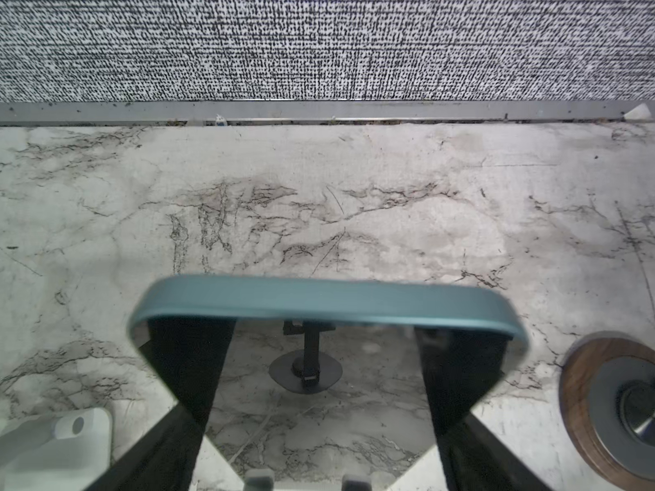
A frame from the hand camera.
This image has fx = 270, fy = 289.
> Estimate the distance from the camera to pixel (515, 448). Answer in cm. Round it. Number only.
19
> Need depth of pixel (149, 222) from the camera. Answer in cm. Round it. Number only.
22
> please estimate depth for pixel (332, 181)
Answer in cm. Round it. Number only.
24
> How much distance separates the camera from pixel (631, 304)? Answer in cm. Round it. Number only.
22
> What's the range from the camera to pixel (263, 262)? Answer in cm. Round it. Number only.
22
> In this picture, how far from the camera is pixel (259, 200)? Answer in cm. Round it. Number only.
23
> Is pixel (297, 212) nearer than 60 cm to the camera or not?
Yes.
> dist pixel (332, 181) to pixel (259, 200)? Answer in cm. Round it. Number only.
6
